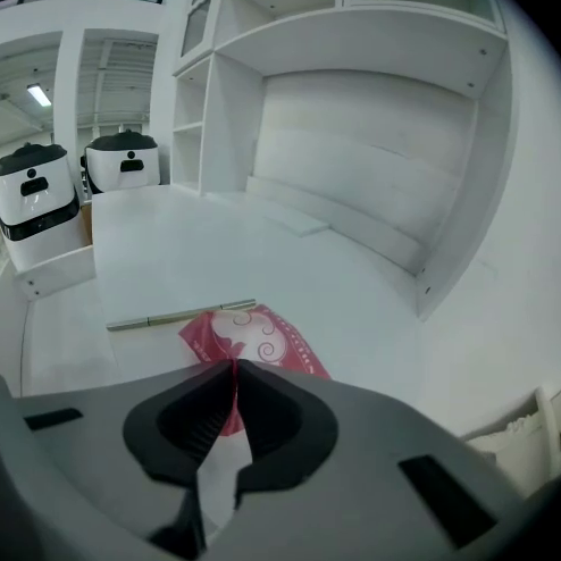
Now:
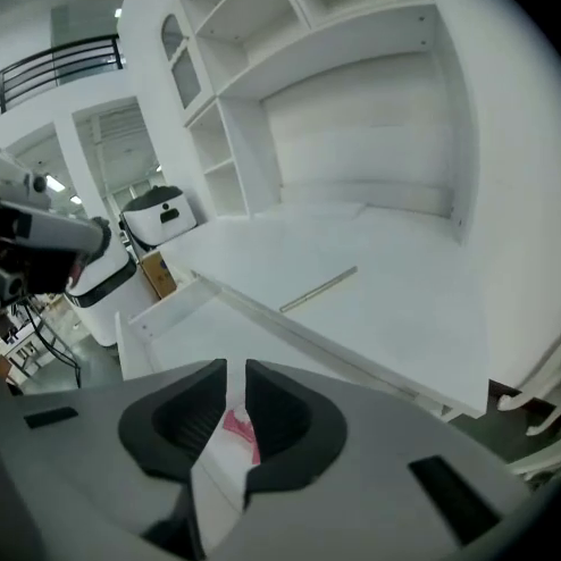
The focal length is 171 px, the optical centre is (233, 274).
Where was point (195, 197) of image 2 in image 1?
[168, 155]
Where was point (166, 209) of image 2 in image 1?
[130, 158]
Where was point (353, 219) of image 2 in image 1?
[303, 236]
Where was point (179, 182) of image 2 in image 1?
[157, 134]
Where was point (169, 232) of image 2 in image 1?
[125, 183]
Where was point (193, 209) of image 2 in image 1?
[161, 167]
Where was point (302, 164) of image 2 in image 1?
[280, 158]
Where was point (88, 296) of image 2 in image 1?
[20, 229]
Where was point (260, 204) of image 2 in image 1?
[218, 185]
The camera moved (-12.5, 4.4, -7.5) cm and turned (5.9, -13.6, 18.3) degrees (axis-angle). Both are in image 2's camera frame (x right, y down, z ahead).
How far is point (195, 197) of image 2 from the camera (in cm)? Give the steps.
Match in image 1: (168, 155)
Lens distortion: too large to triangulate
Estimated depth: about 147.5 cm
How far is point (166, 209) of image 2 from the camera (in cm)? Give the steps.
Match in image 1: (130, 158)
Lens distortion: too large to triangulate
Estimated depth: about 125.1 cm
